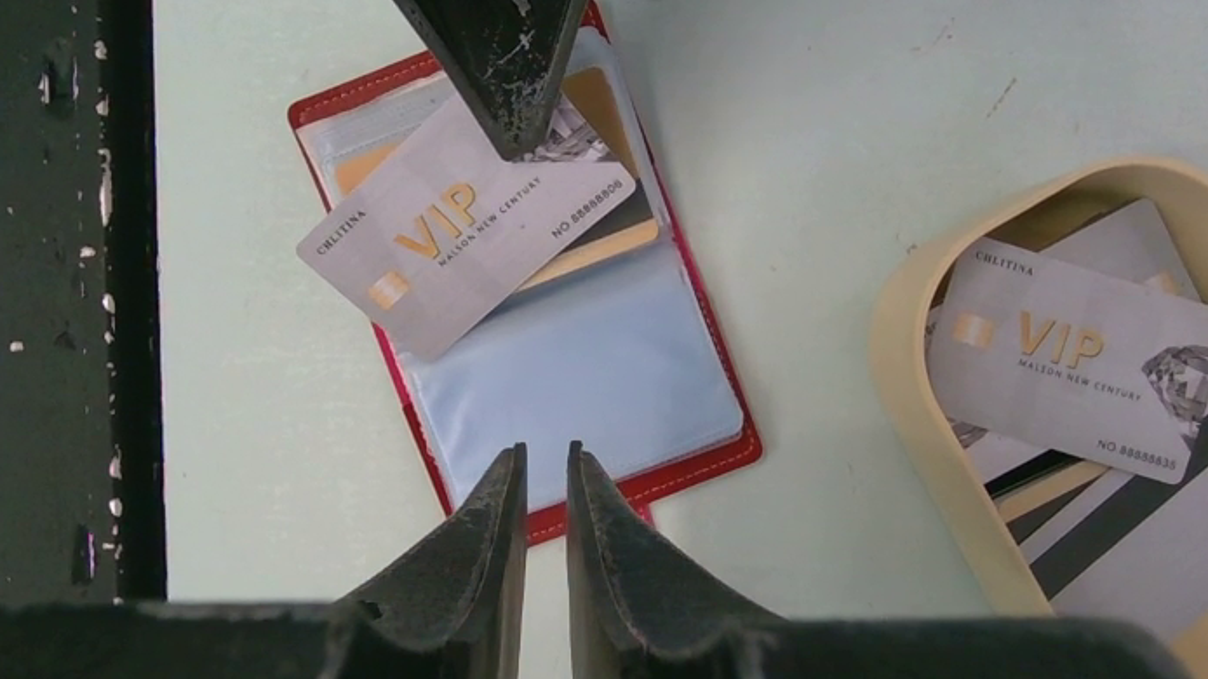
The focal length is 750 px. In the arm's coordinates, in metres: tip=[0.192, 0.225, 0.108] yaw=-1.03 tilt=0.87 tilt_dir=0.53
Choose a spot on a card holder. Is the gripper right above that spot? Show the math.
Card holder: at (594, 363)
Spot straight below the gripper: (542, 424)
Error right in the picture ≈ 0.017 m
Error up in the picture ≈ 0.020 m
Picture right, in the arm's axes = (cos(yaw), sin(yaw)) = (cos(-1.03), sin(-1.03)) = (0.515, -0.857)
Picture up, in the arm's axes = (-sin(yaw), cos(yaw)) = (0.857, 0.515)
Move = error right · picture right + error up · picture up = 0.017 · (0.515, -0.857) + 0.020 · (0.857, 0.515) = (0.026, -0.004) m
New position = tip + move = (0.192, 0.225) + (0.026, -0.004) = (0.218, 0.221) m
Length of the move = √(0.026² + (-0.004)²) = 0.026 m
Lined up (within 0.02 m)? 0.026 ≥ 0.02, so no
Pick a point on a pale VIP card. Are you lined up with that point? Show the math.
Pale VIP card: at (1076, 357)
Spot straight below the gripper: (542, 424)
Error right in the picture ≈ 0.158 m
Error up in the picture ≈ 0.022 m
Picture right, in the arm's axes = (cos(yaw), sin(yaw)) = (cos(-1.03), sin(-1.03)) = (0.515, -0.857)
Picture up, in the arm's axes = (-sin(yaw), cos(yaw)) = (0.857, 0.515)
Move = error right · picture right + error up · picture up = 0.158 · (0.515, -0.857) + 0.022 · (0.857, 0.515) = (0.100, -0.124) m
New position = tip + move = (0.192, 0.225) + (0.100, -0.124) = (0.292, 0.101) m
Length of the move = √(0.100² + (-0.124)²) = 0.159 m
Lined up (within 0.02 m)? 0.159 ≥ 0.02, so no
